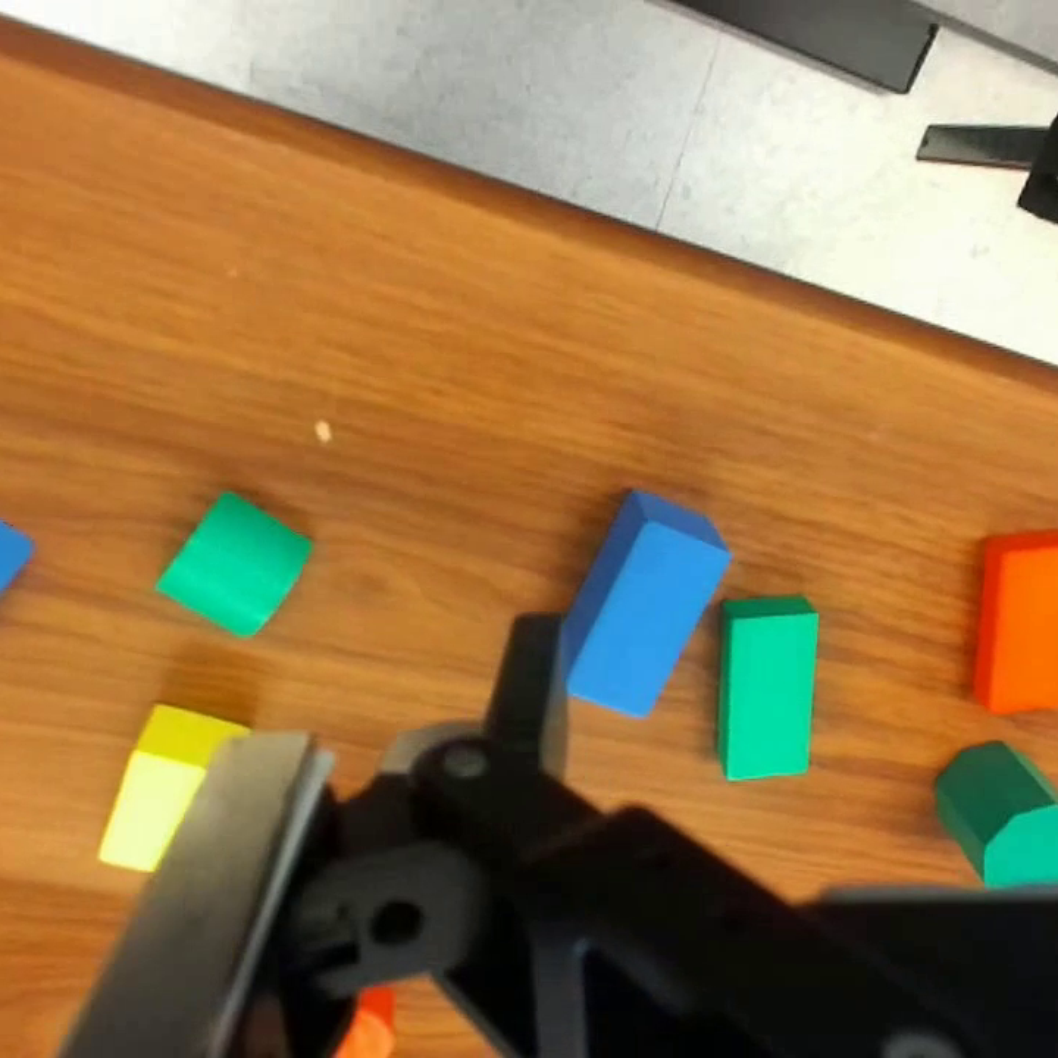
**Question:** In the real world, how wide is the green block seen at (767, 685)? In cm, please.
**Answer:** 3.2

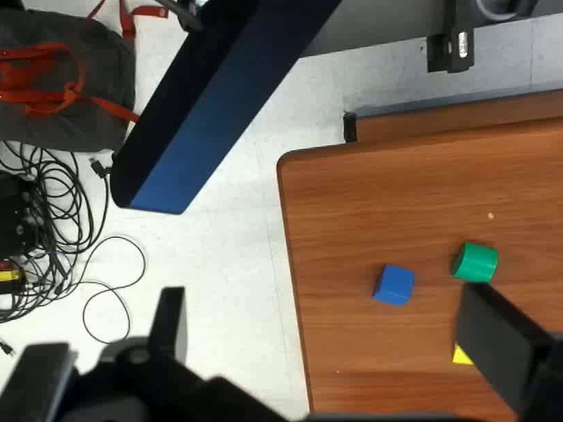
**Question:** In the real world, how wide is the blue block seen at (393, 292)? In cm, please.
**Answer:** 3.3

